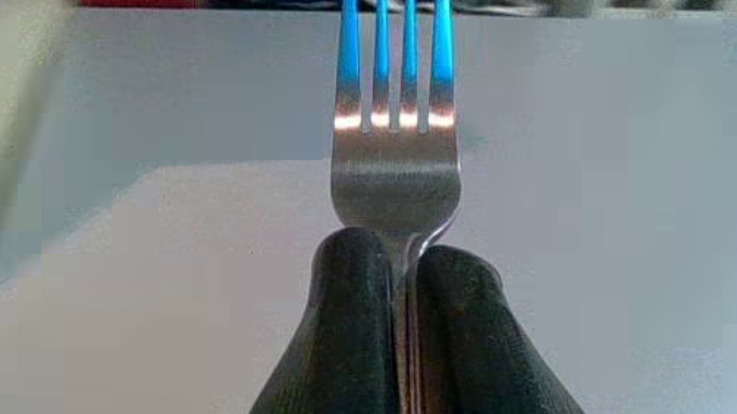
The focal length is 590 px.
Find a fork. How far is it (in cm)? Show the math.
Pixel: (394, 168)
Edges: (343, 221), (454, 215)
Apparent span = sqrt((454 - 343)**2 + (221 - 215)**2) = 111 px
Physical span ~ 2.2 cm
Depth = focal length * physical span / apparent span = 590 * 2.2 / 111 = 11.7 cm
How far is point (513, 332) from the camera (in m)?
0.07
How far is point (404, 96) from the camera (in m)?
0.13
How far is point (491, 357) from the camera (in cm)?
6.7
